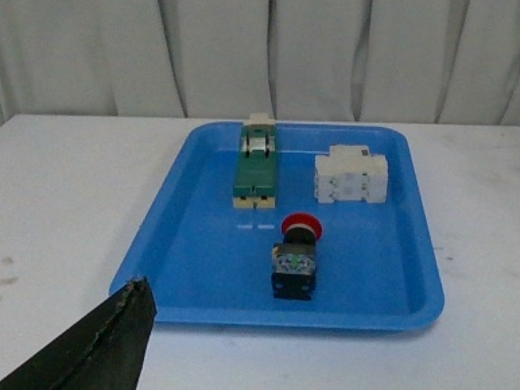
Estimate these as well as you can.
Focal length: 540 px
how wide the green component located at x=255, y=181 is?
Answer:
42 mm.
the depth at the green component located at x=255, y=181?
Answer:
573 mm.
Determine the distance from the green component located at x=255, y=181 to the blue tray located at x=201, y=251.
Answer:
98 mm.
